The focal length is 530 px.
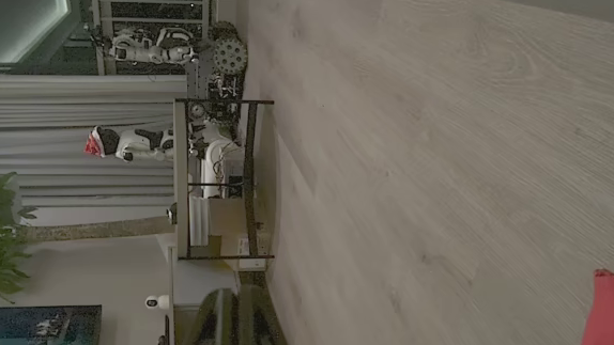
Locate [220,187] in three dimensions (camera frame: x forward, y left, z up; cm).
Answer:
(291.4, 47.7, -8.7)

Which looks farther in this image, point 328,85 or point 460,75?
point 328,85

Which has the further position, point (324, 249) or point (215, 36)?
point (215, 36)

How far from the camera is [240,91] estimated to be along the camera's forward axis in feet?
11.406

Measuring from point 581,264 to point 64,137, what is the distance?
3.664 meters

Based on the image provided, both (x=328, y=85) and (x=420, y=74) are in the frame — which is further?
(x=328, y=85)

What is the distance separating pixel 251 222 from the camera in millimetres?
2508

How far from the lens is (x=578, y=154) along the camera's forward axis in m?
0.697

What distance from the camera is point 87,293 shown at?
2859 mm

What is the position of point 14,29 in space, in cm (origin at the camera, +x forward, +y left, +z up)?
(370.5, 212.2, 105.0)

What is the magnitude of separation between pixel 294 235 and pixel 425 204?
44.73 inches

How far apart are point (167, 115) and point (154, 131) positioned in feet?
0.783

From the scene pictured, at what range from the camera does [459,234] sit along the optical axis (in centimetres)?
96.0

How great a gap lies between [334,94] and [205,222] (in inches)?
46.84

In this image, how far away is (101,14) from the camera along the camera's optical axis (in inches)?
148.26

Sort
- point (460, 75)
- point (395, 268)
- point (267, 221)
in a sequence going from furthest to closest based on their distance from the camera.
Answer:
point (267, 221), point (395, 268), point (460, 75)

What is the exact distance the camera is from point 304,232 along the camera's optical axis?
1986 mm

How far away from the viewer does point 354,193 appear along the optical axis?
1.464 m

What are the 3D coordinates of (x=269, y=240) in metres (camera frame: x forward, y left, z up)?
(2.647, 0.191, -0.348)

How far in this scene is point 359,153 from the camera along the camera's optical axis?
143.0 cm

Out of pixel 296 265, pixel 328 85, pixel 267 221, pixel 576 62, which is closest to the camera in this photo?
pixel 576 62

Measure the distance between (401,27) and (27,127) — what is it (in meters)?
3.298

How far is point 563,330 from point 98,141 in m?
3.244
